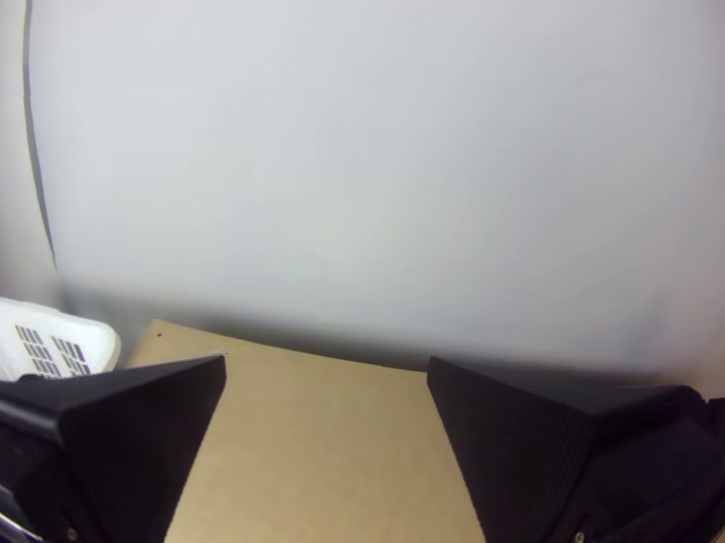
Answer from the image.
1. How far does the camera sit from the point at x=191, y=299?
~58.0 centimeters
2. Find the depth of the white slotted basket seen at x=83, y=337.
~37.9 centimeters
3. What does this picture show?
Two dark gripper fingers reach over a plain tan surface in front of a pale wall-like backdrop, with part of a white slotted item at the left edge.
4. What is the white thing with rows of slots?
Part of a plastic basket, it seems
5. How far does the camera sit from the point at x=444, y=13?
~32.9 centimeters
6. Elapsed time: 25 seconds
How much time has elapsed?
25 seconds
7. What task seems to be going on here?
Unclear; the gripper is open and holding nothing
